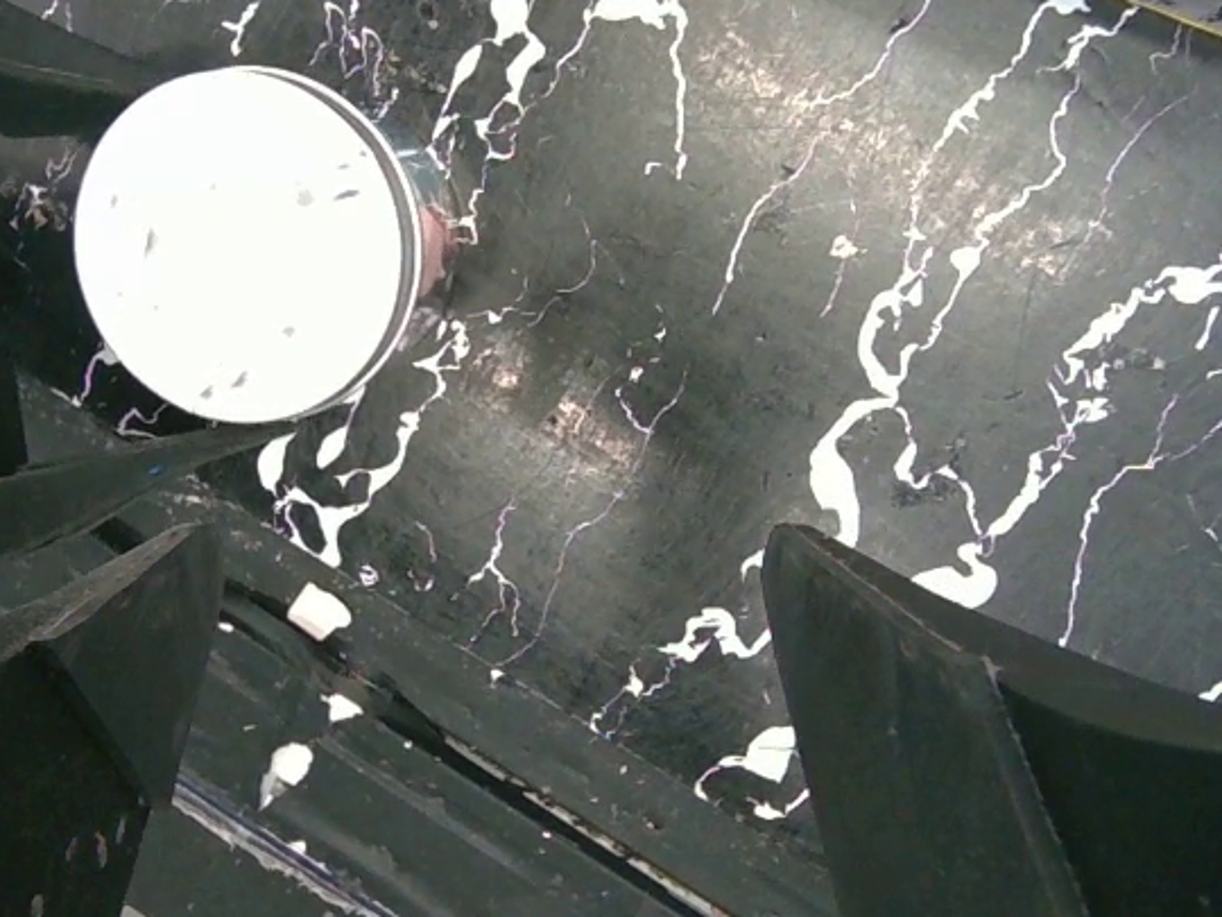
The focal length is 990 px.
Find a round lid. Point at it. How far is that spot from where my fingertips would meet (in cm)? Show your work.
Where the fingertips would meet: at (491, 541), depth ~ 14.9 cm
Round lid: at (245, 270), depth ~ 23.0 cm
Forward = object depth - fingertip depth = 23.0 - 14.9 = 8.1 cm
Right of the fingertips ~ -5.9 cm
Down from the fingertips ~ -5.3 cm
Total distance = sqrt(forward**2 + right**2 + down**2) = sqrt(8.1**2 + (-5.9)**2 + (-5.3)**2) = 11.3 cm
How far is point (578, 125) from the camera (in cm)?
27.4
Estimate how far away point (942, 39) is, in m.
0.25
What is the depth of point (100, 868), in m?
0.11
